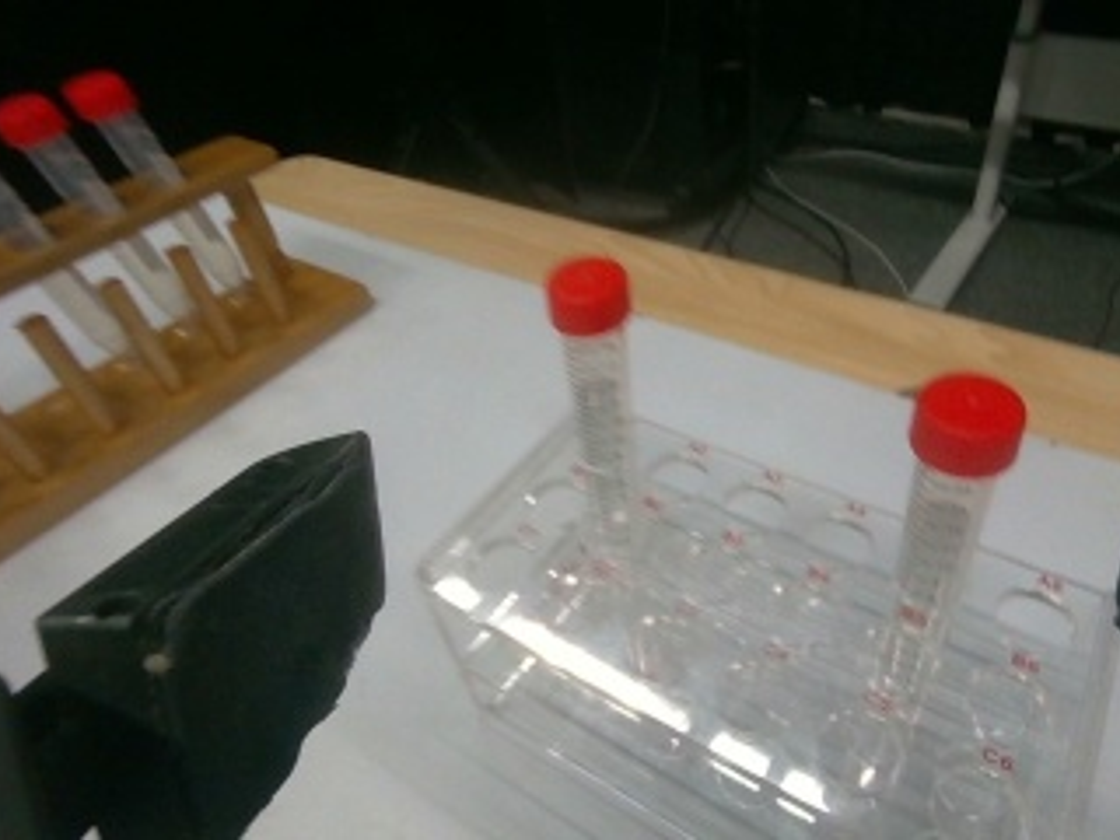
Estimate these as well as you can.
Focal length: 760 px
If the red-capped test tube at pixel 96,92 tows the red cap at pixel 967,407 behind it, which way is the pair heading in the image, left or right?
Left
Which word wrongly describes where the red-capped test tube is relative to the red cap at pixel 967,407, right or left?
Right
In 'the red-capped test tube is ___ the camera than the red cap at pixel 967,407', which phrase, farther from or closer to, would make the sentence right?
Farther from
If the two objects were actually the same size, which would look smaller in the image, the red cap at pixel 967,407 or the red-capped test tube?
The red-capped test tube
